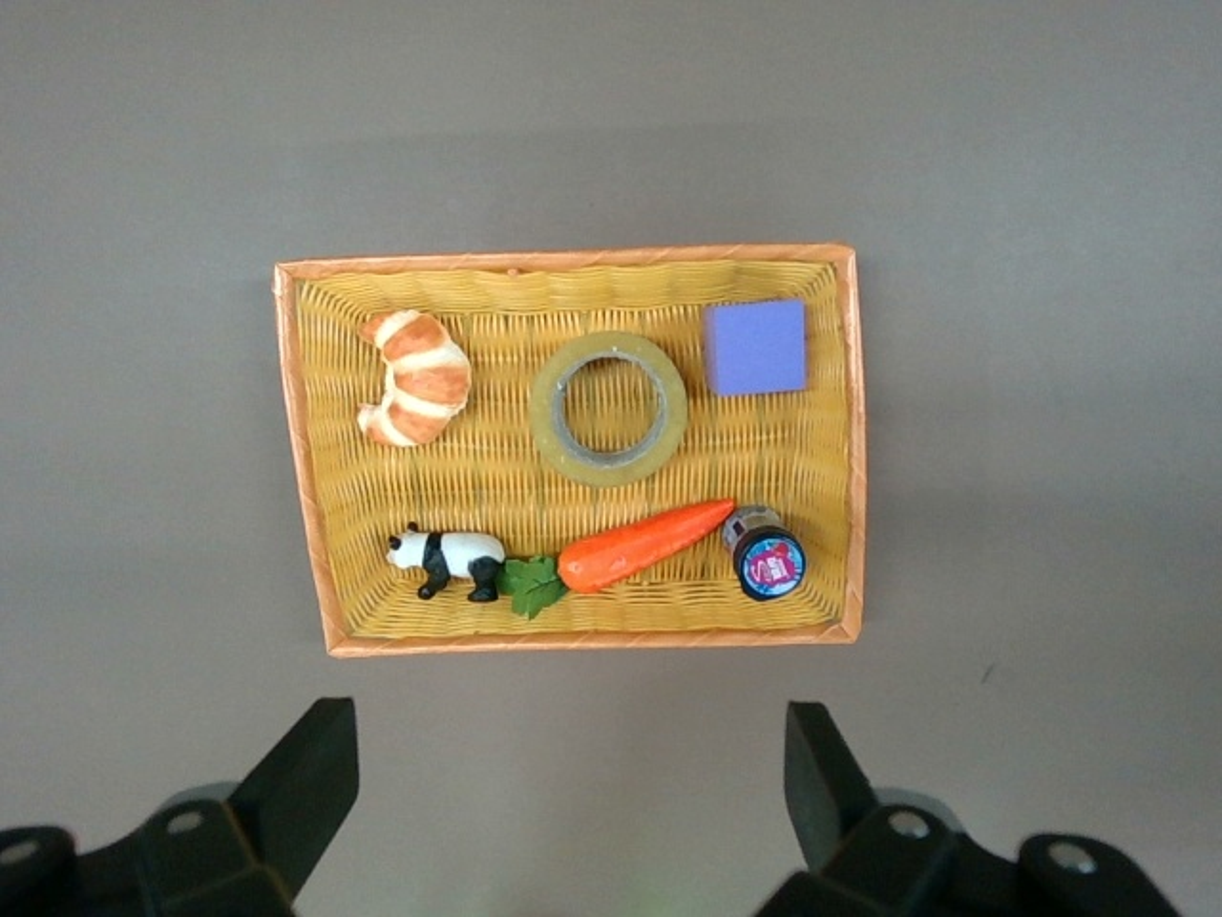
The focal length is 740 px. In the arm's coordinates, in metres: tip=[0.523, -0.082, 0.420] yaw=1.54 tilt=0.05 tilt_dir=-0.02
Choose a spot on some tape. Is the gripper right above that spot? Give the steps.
Tape: at (600, 469)
Where the gripper would land: (602, 480)
Gap right in the picture ~ -0.001 m
Gap up in the picture ~ 0.008 m
Picture right, in the arm's axes = (cos(yaw), sin(yaw)) = (cos(1.54), sin(1.54)) = (0.031, 1.000)
Picture up, in the arm's axes = (-sin(yaw), cos(yaw)) = (-1.000, 0.031)
Move = gap right * picture right + gap up * picture up = -0.001 * (0.031, 1.000) + 0.008 * (-1.000, 0.031) = (-0.008, -0.001) m
Target = tip + move = (0.523, -0.082) + (-0.008, -0.001) = (0.515, -0.083) m
Length of the move = sqrt((-0.008)**2 + (-0.001)**2) = 0.008 m
Lined up (within 0.02 m)? 0.008 < 0.02, so yes
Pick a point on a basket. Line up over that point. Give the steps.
Basket: at (787, 453)
Where the gripper would land: (602, 480)
Gap right in the picture ~ 0.143 m
Gap up in the picture ~ 0.011 m
Picture right, in the arm's axes = (cos(yaw), sin(yaw)) = (cos(1.54), sin(1.54)) = (0.031, 1.000)
Picture up, in the arm's axes = (-sin(yaw), cos(yaw)) = (-1.000, 0.031)
Move = gap right * picture right + gap up * picture up = 0.143 * (0.031, 1.000) + 0.011 * (-1.000, 0.031) = (-0.007, 0.143) m
Target = tip + move = (0.523, -0.082) + (-0.007, 0.143) = (0.516, 0.061) m
Length of the move = sqrt((-0.007)**2 + 0.143**2) = 0.143 m
Lined up before moving (within 0.02 m)? 0.143 >= 0.02, so no
